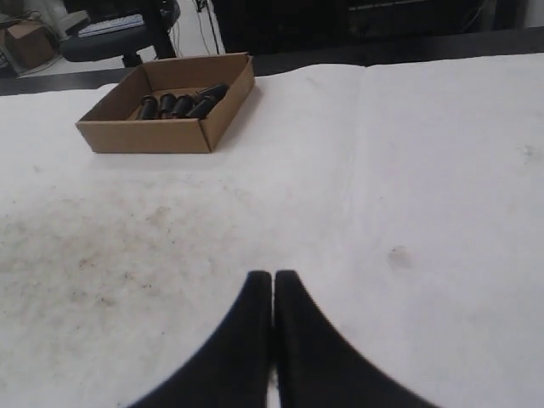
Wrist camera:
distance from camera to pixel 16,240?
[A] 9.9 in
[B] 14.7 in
[B]
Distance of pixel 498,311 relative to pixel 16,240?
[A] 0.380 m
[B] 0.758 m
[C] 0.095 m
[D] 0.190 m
[A]
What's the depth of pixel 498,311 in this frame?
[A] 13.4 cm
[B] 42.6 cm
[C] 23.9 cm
[C]
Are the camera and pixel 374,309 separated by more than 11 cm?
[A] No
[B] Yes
[B]
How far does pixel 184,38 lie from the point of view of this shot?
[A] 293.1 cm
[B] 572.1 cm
[A]
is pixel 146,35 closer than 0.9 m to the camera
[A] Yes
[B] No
[B]
